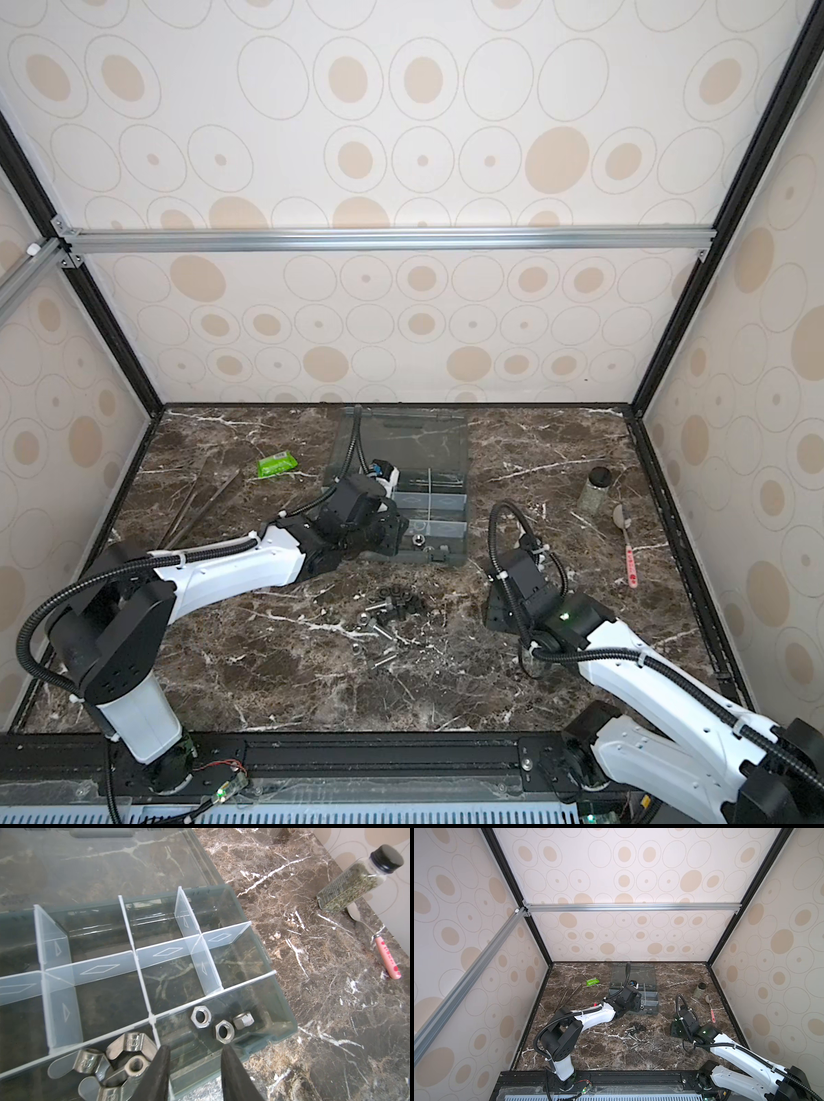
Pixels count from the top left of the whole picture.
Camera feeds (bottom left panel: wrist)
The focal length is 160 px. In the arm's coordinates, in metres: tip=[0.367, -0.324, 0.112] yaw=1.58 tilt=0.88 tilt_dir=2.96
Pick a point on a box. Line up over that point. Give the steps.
Box: pixel (263, 1039)
Where the gripper would land: (174, 1045)
Gap right in the picture ≈ 0.085 m
Gap up in the picture ≈ 0.007 m
Picture right, in the arm's axes = (cos(yaw), sin(yaw)) = (cos(1.58), sin(1.58)) = (-0.009, 1.000)
Picture up, in the arm's axes = (-sin(yaw), cos(yaw)) = (-1.000, -0.009)
Move = gap right × picture right + gap up × picture up = 0.085 × (-0.009, 1.000) + 0.007 × (-1.000, -0.009) = (-0.008, 0.085) m
New position = tip + move = (0.367, -0.324) + (-0.008, 0.085) = (0.359, -0.239) m
Length of the move = √((-0.008)² + 0.085²) = 0.085 m
Lined up before the move (within 0.02 m)? 0.085 ≥ 0.02, so no
